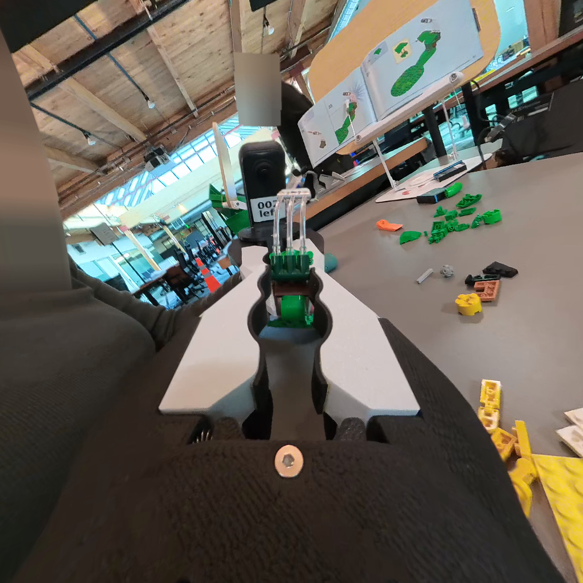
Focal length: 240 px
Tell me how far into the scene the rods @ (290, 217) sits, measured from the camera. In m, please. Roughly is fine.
0.15 metres.
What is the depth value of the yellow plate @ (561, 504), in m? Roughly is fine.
0.09 metres.
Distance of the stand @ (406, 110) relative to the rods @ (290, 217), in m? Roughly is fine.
0.54 metres.
